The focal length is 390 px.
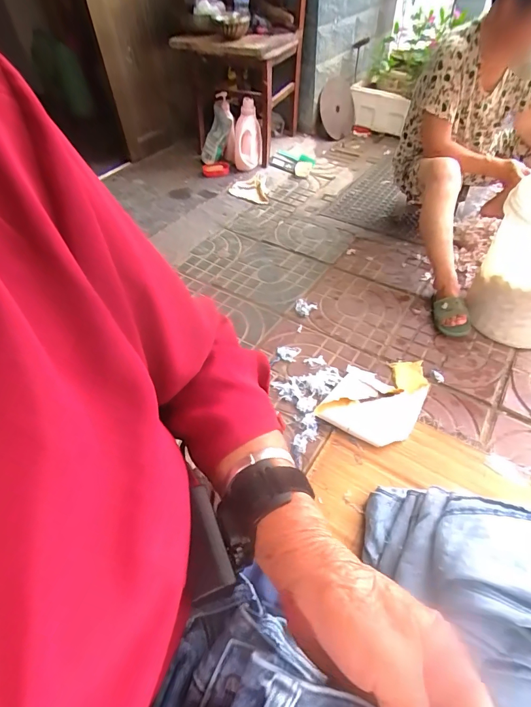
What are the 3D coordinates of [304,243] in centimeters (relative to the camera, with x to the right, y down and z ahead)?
(14.4, -40.8, 143.7)

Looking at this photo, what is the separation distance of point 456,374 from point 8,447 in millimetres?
1062

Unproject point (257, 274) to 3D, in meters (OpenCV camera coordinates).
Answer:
(-0.026, -0.272, 1.328)

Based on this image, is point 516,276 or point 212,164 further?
point 212,164

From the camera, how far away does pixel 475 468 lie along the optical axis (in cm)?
85.7

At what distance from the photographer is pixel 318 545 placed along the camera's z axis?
0.751 feet

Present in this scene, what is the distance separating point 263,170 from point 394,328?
913 mm

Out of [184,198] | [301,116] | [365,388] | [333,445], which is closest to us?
[333,445]

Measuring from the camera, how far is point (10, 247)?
0.17m

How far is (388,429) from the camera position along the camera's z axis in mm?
912

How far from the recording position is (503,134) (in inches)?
49.58

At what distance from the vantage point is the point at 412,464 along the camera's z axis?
87.1 centimetres

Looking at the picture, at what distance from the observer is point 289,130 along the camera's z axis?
1831 mm

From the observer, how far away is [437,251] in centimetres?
119.7

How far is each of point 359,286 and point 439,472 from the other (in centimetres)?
66.2

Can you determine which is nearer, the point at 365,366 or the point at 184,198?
the point at 365,366

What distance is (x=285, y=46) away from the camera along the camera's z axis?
1.41 meters

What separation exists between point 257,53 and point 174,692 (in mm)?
1575

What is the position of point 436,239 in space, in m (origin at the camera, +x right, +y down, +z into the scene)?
(0.516, -0.344, 1.171)

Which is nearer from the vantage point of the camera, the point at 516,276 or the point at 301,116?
the point at 516,276

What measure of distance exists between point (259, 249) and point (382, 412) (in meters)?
0.77

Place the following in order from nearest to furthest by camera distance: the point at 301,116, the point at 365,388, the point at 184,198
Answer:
the point at 365,388
the point at 184,198
the point at 301,116

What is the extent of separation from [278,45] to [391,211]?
28.93 inches
